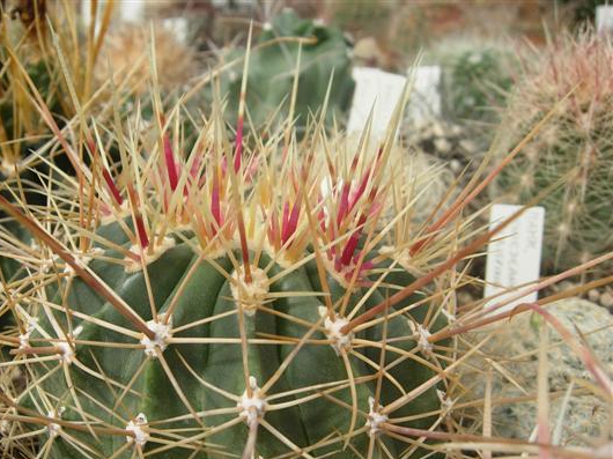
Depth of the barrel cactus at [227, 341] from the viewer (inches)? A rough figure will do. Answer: Approx. 8 in.
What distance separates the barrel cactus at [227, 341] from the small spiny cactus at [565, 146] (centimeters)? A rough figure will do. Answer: Approx. 19 cm.
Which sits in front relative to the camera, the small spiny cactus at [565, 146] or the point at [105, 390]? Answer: The point at [105, 390].
